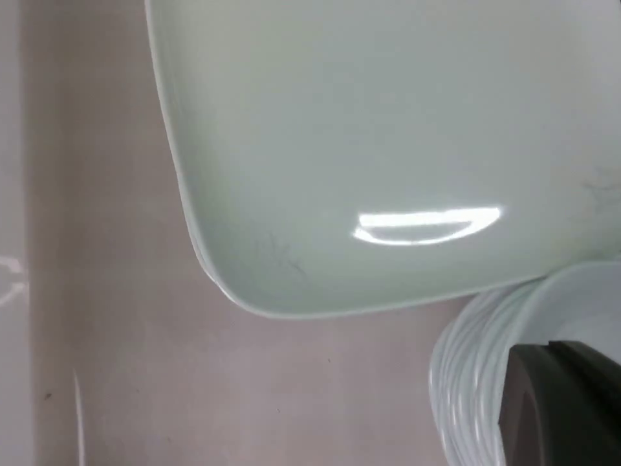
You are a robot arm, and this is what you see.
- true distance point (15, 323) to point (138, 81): 143 millimetres
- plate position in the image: (400, 149)
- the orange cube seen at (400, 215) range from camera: orange cube not visible
